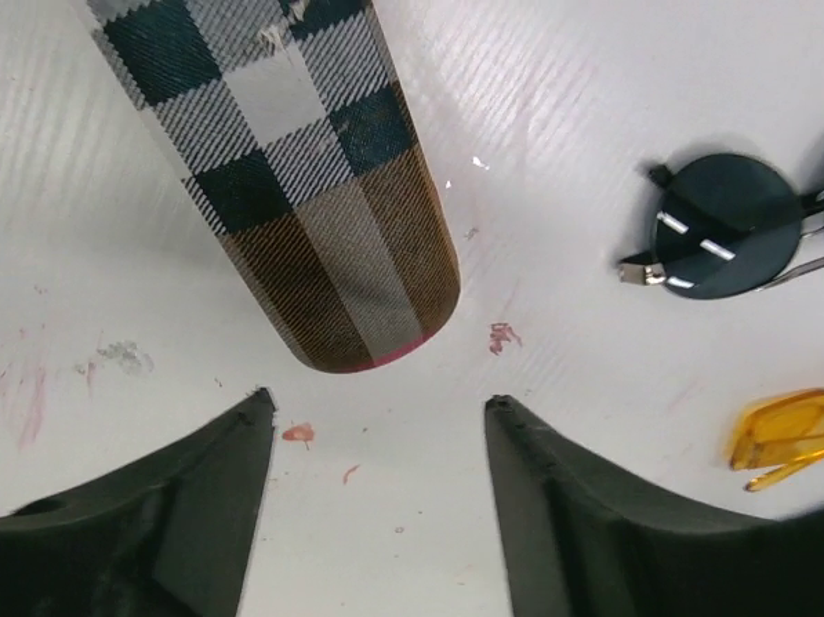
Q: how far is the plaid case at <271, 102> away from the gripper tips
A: The fingertips are 0.081 m from the plaid case at <271, 102>.
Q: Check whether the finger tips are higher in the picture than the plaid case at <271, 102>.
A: No.
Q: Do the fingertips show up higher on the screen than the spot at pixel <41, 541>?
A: Yes.
